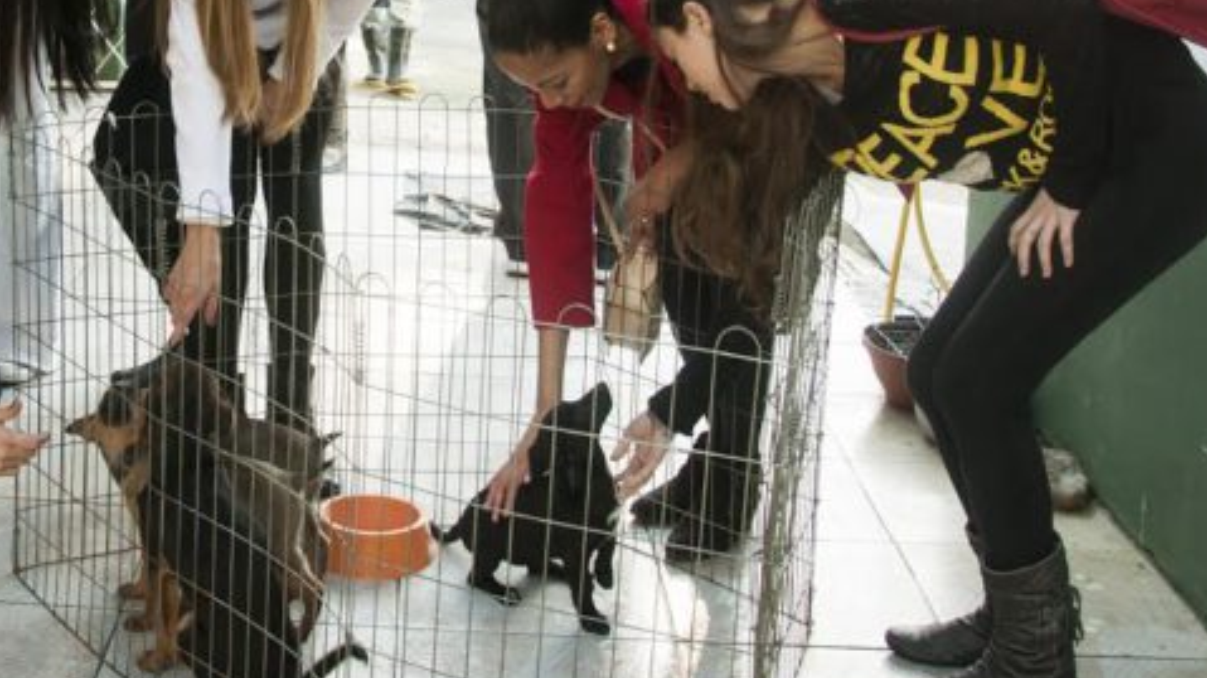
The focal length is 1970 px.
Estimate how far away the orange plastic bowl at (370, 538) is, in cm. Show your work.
Edge pixels: (325, 537), (432, 537)
Real size ≈ 16.5 cm
Size in pixels = 432 − 325 = 107 px
Depth = focal length × real size ÷ size in pixels = 1970 × 16.5 ÷ 107 = 303.8 cm
